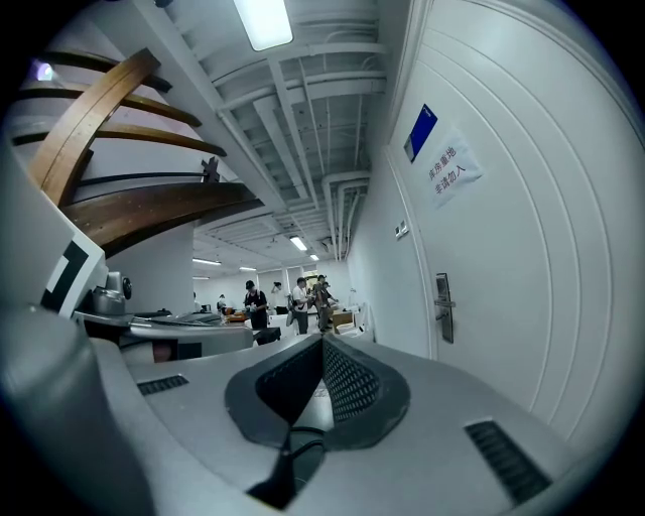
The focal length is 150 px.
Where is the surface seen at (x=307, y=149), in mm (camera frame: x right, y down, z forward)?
(-164, -1141, 1394)

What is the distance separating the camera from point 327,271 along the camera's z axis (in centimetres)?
469.5

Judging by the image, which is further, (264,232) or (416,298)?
(264,232)

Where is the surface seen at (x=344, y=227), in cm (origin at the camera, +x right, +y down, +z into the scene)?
(44.7, -67.3, 323.6)

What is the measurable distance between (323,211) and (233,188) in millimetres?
1806

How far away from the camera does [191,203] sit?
754 millimetres

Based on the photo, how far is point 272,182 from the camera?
1626mm

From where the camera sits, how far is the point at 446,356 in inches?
22.32

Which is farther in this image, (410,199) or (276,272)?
(276,272)

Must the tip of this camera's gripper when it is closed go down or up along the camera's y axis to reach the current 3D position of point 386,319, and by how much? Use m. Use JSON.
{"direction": "down", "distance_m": 0.726}

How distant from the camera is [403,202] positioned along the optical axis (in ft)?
2.83

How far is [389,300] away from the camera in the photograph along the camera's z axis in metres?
1.57

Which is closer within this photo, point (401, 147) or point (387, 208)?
point (401, 147)

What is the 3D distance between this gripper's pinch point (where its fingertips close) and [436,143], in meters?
0.78

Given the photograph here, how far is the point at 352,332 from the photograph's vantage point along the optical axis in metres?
2.85

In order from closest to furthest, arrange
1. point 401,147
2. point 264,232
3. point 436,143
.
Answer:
1. point 436,143
2. point 401,147
3. point 264,232

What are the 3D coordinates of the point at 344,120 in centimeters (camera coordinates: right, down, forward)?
(18.7, -125.3, 109.5)

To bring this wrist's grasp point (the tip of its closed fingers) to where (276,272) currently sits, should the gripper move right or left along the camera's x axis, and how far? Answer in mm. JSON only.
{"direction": "left", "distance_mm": 1453}

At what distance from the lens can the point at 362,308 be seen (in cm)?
297.0

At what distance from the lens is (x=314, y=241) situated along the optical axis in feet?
12.65

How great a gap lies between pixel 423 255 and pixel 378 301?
1.50m

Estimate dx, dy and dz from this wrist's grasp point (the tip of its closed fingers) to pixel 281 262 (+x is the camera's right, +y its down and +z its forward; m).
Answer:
(-1.331, 0.084, 4.652)

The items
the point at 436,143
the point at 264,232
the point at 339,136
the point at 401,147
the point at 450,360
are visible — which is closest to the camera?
the point at 436,143

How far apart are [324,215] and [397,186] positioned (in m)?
2.15

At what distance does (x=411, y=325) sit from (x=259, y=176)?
1936 mm

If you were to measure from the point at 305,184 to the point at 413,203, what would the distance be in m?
1.50

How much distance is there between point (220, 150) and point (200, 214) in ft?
4.33
